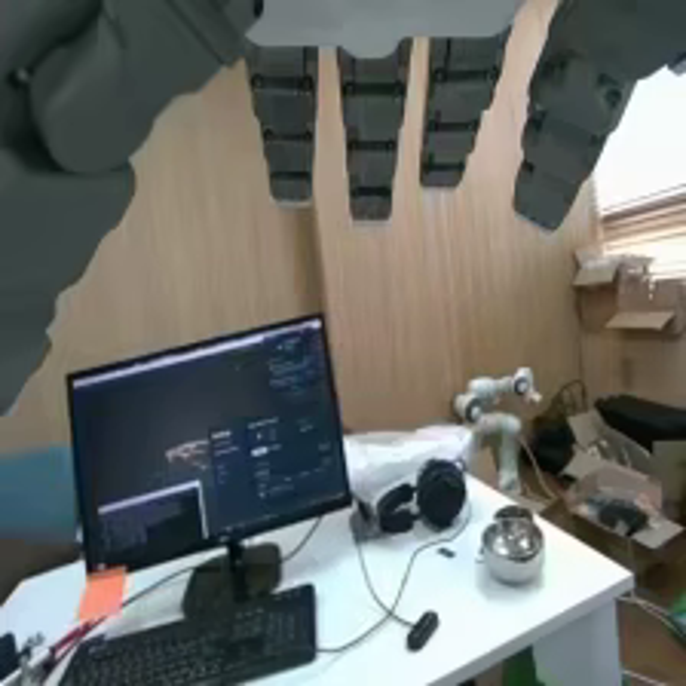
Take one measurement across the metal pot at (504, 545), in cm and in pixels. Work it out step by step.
Physical size ~ 10.6 cm
Edges: (482, 545), (543, 545)
Apparent size = 543 - 482 = 61 px
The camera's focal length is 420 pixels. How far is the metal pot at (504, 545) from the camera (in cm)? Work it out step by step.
Depth = focal length * physical size / apparent size = 420 * 10.6 / 61 = 73.0 cm
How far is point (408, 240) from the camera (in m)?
2.68
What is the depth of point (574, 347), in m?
3.32
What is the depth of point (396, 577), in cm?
81.3
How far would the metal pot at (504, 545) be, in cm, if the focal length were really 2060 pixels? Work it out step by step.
Depth = focal length * physical size / apparent size = 2060 * 10.6 / 61 = 358.0 cm
